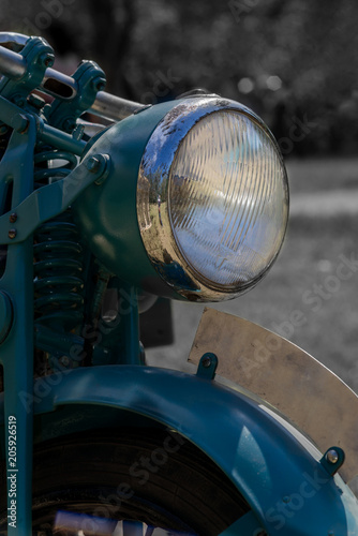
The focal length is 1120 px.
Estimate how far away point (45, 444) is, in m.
1.126
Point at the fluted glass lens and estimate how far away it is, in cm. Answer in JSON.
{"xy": [228, 201], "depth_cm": 107.1}
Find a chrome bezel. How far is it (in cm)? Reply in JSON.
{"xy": [160, 185], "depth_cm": 103.2}
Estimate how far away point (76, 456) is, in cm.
109.4
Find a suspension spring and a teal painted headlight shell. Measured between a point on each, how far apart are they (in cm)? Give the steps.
Suspension spring: at (57, 255), depth ≈ 118.9 cm
Teal painted headlight shell: at (189, 201), depth ≈ 105.0 cm
Difference across the image ≈ 14.8 cm
Depth difference = 118.9 − 105.0 = 13.9 cm
Distance = √(difference across the image² + depth difference²) = √(14.8² + 13.9²) = 20.3 cm
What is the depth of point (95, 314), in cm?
120.6
